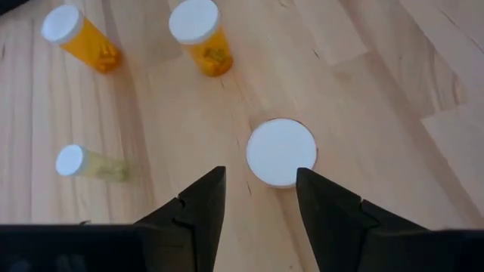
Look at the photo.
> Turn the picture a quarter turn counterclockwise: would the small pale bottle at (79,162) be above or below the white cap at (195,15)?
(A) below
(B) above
A
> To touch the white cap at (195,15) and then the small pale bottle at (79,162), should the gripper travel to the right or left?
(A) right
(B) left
B
